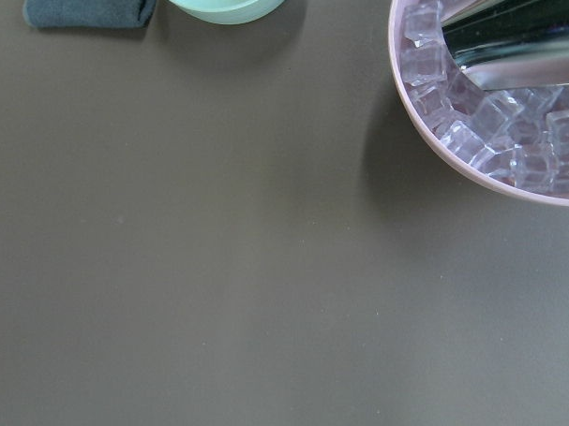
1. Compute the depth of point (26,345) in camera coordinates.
37.7 cm
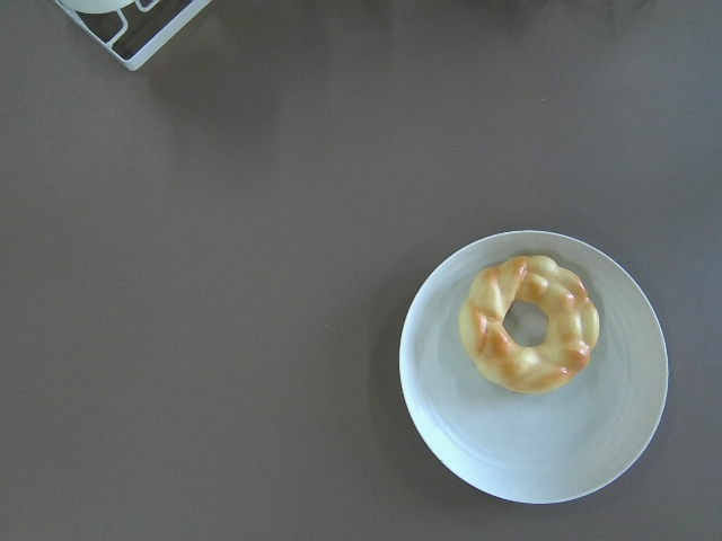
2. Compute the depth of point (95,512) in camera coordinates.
37.9 cm
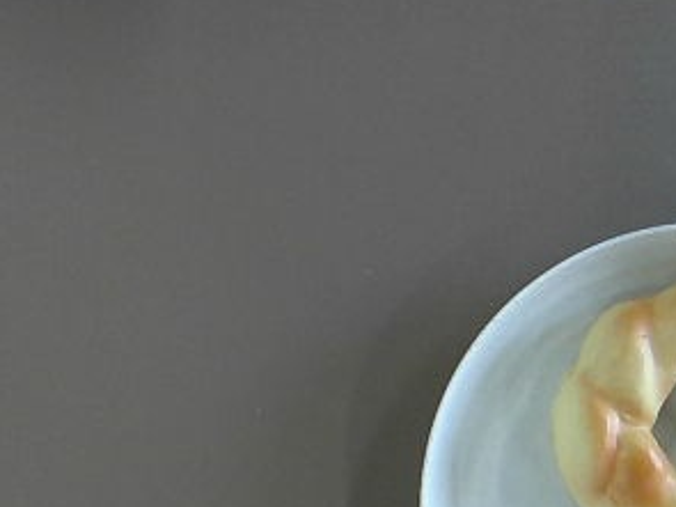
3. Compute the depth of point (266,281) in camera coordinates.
38.3 cm
